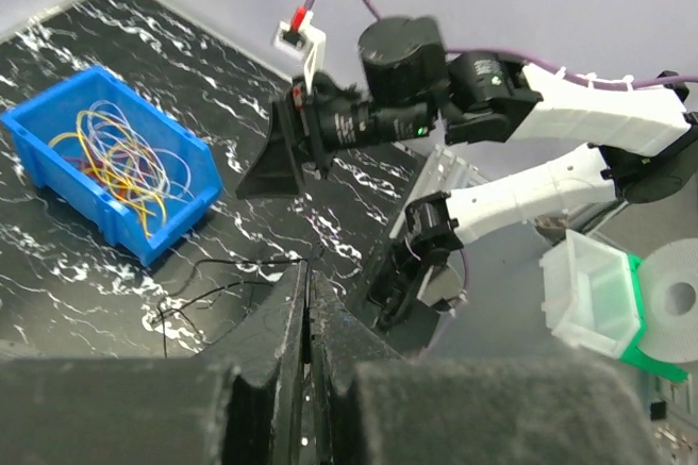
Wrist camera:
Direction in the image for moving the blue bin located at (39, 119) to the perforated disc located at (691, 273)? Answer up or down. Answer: Down.
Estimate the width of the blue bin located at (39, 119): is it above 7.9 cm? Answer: Yes.
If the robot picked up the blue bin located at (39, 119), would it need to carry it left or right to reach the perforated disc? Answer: Right.
